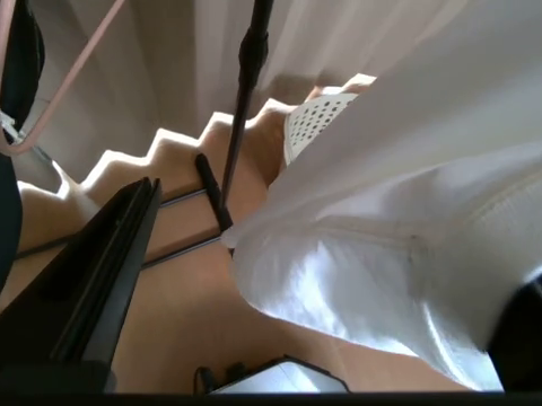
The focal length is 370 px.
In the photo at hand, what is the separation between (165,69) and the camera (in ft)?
2.944

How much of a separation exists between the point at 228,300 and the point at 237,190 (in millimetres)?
367

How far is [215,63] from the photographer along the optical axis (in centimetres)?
98.8

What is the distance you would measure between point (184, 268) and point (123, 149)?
0.419 metres

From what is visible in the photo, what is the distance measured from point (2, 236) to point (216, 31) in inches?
25.74

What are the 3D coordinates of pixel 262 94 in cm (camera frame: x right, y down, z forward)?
(-2.9, -35.5, 120.6)

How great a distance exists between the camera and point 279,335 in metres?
1.155

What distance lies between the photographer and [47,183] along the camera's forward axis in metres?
1.064

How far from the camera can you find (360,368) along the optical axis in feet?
3.854

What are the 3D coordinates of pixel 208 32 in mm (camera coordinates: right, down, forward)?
(-140, -381, 822)

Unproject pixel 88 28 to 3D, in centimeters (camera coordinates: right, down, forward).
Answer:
(-31.8, -30.5, 63.8)

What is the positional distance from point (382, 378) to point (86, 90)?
1168 millimetres

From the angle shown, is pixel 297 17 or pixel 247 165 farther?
pixel 247 165

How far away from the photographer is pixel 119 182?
119.3 cm

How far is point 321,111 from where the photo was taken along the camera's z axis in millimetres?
1132

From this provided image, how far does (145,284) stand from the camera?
111.9 centimetres

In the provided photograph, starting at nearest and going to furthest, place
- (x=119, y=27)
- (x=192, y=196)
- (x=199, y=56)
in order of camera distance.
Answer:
(x=119, y=27), (x=199, y=56), (x=192, y=196)

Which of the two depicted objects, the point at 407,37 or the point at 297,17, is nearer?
the point at 297,17

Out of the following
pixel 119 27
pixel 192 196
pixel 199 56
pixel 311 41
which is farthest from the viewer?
pixel 192 196

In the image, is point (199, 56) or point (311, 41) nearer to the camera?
point (199, 56)

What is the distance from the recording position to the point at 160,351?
1077 millimetres

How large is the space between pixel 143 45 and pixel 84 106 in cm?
22.2

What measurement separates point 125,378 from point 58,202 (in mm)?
569
